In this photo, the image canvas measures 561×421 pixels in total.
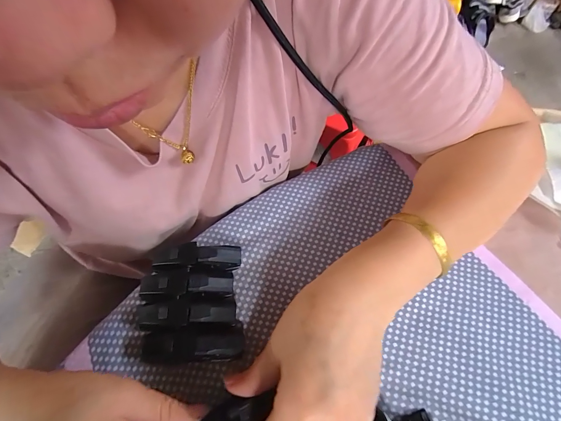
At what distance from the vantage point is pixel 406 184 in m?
0.282

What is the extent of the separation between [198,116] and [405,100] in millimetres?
154

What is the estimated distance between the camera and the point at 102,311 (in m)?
0.347

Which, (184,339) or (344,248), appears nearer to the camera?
(184,339)

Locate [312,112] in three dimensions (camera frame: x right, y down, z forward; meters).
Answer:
(0.026, -0.081, 0.238)

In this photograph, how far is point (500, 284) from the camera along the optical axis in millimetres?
245

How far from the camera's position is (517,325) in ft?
0.763

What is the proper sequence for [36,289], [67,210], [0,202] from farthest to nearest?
1. [36,289]
2. [67,210]
3. [0,202]

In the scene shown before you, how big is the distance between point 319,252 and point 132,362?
0.546 feet

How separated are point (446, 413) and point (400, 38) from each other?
0.839 feet

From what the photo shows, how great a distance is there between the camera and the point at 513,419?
0.676ft

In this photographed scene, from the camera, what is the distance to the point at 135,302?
237mm

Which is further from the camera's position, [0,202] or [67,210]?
[67,210]

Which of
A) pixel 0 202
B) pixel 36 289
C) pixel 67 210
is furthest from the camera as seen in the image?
pixel 36 289

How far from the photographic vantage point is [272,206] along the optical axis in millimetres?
273

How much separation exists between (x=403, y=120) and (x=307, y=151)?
98 millimetres

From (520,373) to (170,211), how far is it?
0.298 m

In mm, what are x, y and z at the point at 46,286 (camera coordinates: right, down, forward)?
(-265, 86, 332)

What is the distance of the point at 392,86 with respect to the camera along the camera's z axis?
0.683ft

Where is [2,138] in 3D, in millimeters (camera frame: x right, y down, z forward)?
(-171, -44, 177)

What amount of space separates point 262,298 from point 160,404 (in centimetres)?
9.5

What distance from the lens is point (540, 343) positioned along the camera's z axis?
227 mm

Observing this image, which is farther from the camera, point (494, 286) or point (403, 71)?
point (494, 286)
